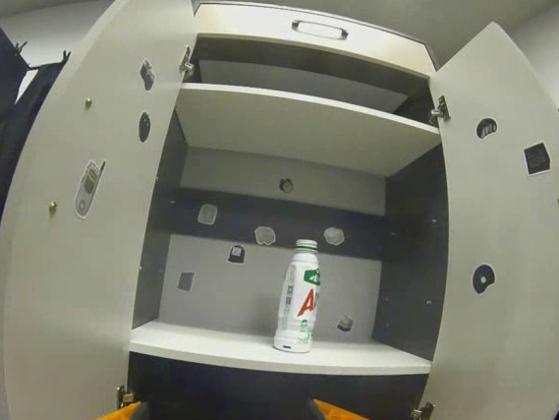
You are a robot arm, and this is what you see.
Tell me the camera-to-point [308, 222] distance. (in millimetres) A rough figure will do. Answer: The depth is 710 mm.
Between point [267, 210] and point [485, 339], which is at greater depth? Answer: I think point [267, 210].
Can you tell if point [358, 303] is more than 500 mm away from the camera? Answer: yep
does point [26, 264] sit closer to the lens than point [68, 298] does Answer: yep
